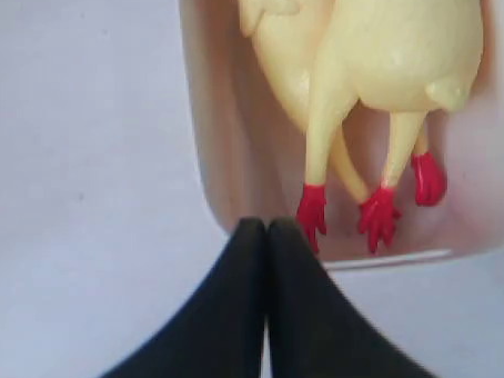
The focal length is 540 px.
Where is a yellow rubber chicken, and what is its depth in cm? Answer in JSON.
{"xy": [401, 47], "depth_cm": 28.6}
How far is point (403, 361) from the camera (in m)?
0.068
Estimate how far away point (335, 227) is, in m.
0.387
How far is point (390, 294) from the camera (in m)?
0.392
